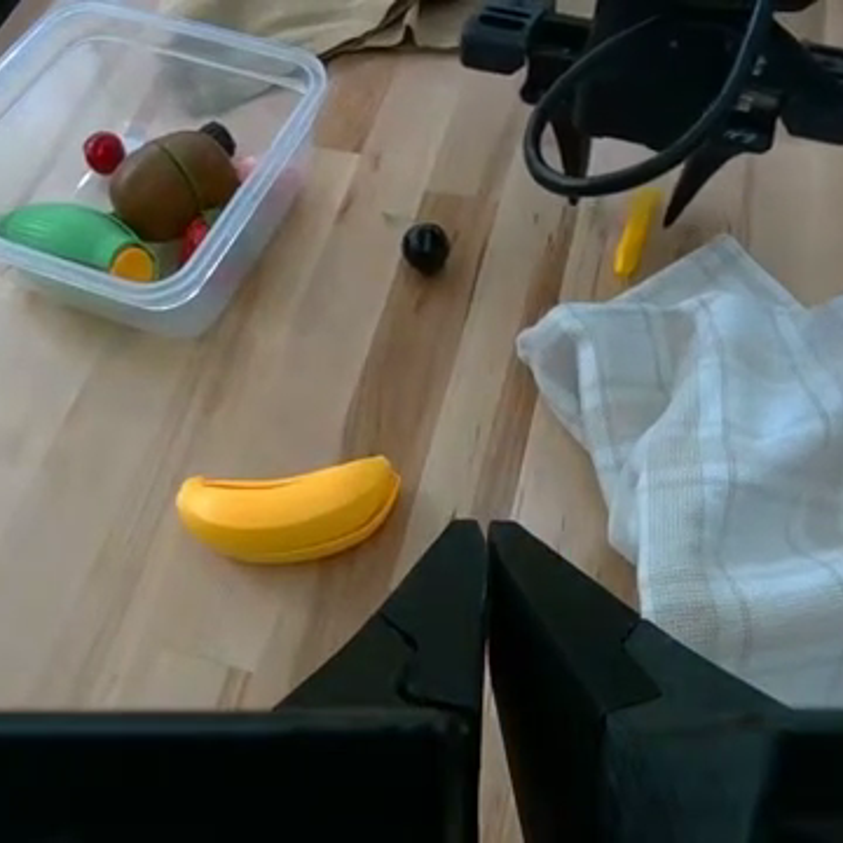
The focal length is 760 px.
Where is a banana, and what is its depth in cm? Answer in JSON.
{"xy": [272, 523], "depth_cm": 31.4}
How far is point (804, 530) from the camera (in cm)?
26.2
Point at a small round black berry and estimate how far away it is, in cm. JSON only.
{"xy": [425, 244], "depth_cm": 39.5}
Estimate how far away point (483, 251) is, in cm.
41.4
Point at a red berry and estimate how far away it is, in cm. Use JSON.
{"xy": [101, 148], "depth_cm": 42.4}
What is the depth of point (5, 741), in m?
0.034
